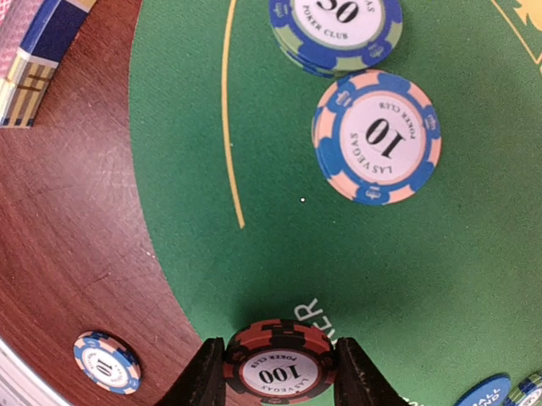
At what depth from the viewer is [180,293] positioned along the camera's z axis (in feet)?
0.347

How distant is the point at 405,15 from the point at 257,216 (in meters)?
0.091

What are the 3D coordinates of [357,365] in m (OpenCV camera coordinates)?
(0.024, 0.047, 0.071)

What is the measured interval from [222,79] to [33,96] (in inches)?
3.27

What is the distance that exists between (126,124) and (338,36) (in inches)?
3.08

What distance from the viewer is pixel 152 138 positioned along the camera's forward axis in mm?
93

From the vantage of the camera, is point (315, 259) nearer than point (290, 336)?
No

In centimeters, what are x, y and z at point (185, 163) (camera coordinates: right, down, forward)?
(-3.1, -1.3, 9.5)

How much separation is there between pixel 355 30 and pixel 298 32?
0.053ft

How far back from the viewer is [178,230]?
100mm

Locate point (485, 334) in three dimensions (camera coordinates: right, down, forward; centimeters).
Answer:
(11.0, 7.0, 11.1)

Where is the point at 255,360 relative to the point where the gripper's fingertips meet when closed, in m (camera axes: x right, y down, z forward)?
(-0.008, -0.002, -0.008)

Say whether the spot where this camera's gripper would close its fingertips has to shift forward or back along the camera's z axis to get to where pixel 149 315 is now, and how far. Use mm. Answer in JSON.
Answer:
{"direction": "forward", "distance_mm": 19}

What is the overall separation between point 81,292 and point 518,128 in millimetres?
210

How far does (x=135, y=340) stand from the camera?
0.375 ft

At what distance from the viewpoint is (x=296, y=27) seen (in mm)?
69

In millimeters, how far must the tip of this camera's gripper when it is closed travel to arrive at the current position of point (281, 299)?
22

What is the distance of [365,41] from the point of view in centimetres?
7.0

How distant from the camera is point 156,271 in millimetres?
106

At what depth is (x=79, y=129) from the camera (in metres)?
0.094

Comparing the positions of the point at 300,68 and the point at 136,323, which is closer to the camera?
the point at 300,68

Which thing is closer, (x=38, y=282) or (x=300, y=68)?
(x=300, y=68)

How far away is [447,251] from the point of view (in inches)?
3.98

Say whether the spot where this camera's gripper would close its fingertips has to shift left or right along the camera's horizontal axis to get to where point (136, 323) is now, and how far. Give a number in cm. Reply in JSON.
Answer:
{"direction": "left", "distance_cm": 6.5}
